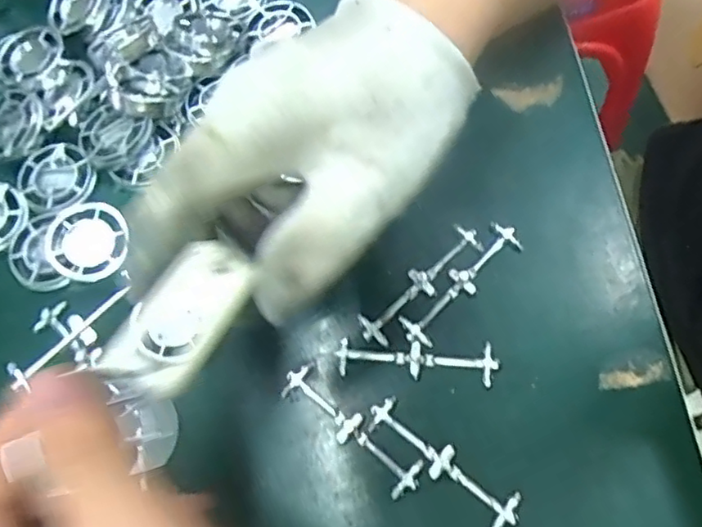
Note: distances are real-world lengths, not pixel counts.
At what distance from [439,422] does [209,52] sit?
0.22 meters

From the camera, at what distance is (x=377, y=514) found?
0.842ft

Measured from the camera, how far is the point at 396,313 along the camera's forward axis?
286mm

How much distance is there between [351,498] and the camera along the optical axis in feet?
0.86

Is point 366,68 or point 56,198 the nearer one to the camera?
point 366,68

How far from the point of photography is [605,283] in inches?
11.36

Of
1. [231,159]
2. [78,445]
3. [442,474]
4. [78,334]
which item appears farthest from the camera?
[78,334]

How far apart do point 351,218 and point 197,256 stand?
5.5 centimetres

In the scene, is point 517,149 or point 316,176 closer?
point 316,176

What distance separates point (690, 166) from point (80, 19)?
1.312 feet

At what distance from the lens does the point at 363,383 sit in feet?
0.90

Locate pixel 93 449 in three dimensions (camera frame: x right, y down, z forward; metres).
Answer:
(-0.066, 0.048, 0.159)

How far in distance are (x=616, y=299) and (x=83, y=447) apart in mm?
231

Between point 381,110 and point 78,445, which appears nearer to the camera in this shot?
point 78,445

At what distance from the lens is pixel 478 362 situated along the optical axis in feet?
0.90

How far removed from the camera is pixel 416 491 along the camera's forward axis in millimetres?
258

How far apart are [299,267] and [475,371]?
0.12m

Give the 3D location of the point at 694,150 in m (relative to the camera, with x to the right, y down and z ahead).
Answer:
(0.242, -0.080, 0.438)

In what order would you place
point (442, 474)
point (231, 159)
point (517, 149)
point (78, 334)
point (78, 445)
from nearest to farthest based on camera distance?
1. point (78, 445)
2. point (231, 159)
3. point (442, 474)
4. point (78, 334)
5. point (517, 149)

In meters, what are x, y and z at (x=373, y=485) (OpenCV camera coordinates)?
(0.009, 0.093, 0.260)

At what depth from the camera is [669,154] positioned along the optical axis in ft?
1.50

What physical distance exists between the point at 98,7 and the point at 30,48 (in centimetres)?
4.3

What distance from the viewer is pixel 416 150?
0.686 ft
